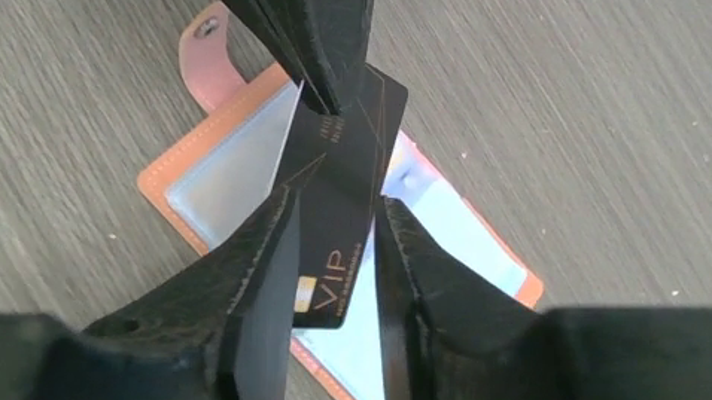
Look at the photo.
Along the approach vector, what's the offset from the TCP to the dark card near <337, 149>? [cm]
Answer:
Around 4.0 cm.
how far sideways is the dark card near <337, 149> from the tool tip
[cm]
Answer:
Right 0.1 cm.
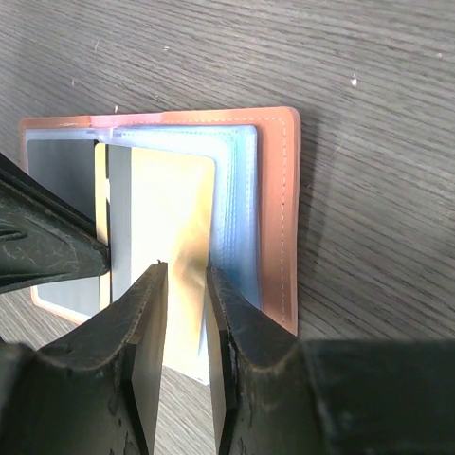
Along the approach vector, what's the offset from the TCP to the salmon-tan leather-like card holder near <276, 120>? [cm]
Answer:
Around 2.8 cm.
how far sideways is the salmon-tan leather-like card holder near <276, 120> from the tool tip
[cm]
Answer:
Right 3.0 cm.
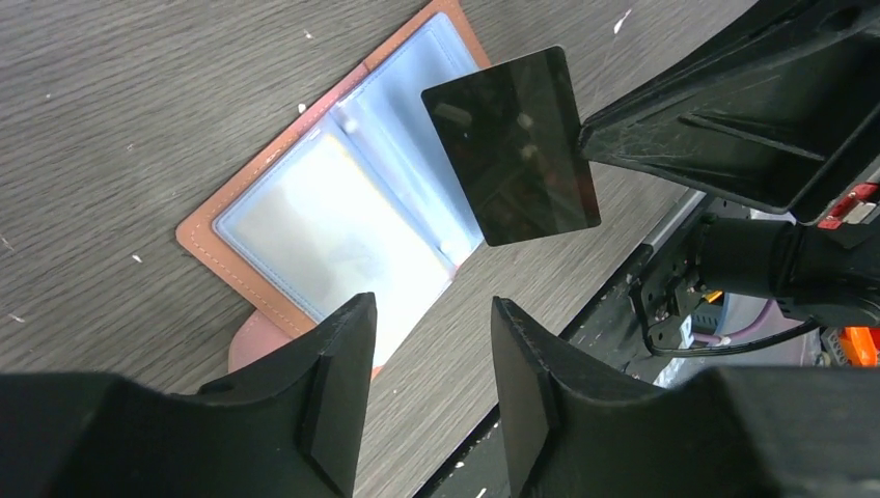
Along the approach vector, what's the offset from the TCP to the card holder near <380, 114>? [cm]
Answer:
Around 8.5 cm.
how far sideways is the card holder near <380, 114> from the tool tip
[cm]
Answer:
Left 2.2 cm.
